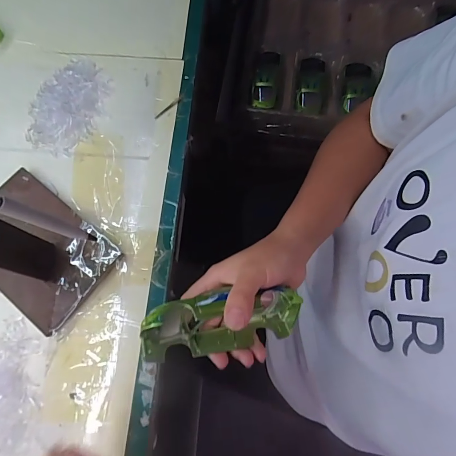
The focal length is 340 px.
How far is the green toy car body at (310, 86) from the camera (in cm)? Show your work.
Opposite edges: (314, 57), (309, 114)
True size: about 9.9 cm
Size in pixels = sqrt((314 - 309)^2 + (114 - 57)^2) = 57 px
Distance from the camera = focal length * true size / size in pixels = 340 * 9.9 / 57 = 59.1 cm
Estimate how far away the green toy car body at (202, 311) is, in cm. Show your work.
Opposite edges: (139, 334), (301, 306)
True size: about 13.6 cm
Size in pixels = sqrt((301 - 139)^2 + (334 - 306)^2) = 164 px
Distance from the camera = focal length * true size / size in pixels = 340 * 13.6 / 164 = 28.2 cm
